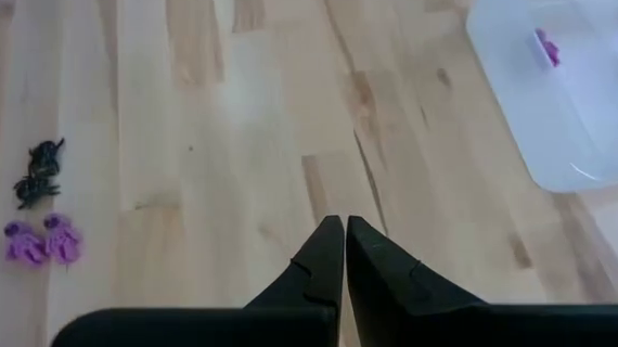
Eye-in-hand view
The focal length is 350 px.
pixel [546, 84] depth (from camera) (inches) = 10.9
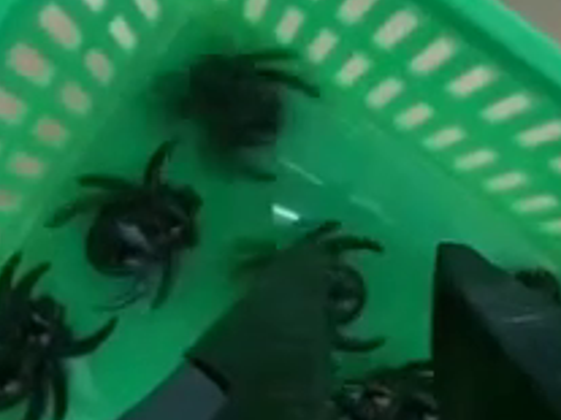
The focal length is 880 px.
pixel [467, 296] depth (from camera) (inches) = 3.6
